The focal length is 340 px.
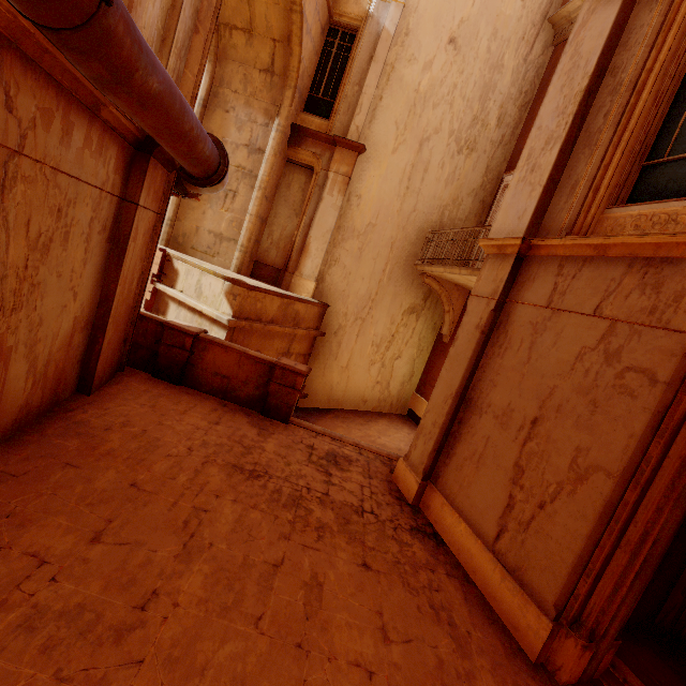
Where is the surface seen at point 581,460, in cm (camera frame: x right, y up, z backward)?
(262, -129, -377)

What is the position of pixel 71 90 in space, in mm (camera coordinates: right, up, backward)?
(-2587, 2403, -3266)

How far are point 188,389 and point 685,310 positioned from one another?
7621 mm

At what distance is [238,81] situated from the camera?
9.85m

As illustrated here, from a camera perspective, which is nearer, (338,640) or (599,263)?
(338,640)

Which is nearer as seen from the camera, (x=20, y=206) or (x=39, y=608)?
(x=39, y=608)

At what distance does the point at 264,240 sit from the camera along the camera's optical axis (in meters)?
11.1

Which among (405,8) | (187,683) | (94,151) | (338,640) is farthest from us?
(405,8)

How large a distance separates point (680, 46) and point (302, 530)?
302 inches

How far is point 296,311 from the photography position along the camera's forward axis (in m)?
9.85

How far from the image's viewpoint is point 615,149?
4.56 m

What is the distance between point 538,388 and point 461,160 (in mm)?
9203

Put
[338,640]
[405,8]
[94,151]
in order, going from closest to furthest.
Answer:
[338,640], [94,151], [405,8]

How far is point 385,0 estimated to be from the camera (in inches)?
379

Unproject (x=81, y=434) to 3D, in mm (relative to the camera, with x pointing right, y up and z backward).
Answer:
(-3504, -1231, -4605)

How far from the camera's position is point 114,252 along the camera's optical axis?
5.22 metres

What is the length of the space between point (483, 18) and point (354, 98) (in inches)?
179

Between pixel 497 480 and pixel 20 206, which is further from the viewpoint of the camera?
pixel 497 480

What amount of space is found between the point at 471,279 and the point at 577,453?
593 centimetres

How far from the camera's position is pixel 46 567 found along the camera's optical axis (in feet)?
9.38

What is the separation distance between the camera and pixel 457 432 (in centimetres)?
557

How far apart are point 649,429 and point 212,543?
179 inches

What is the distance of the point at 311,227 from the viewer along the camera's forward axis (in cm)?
1047
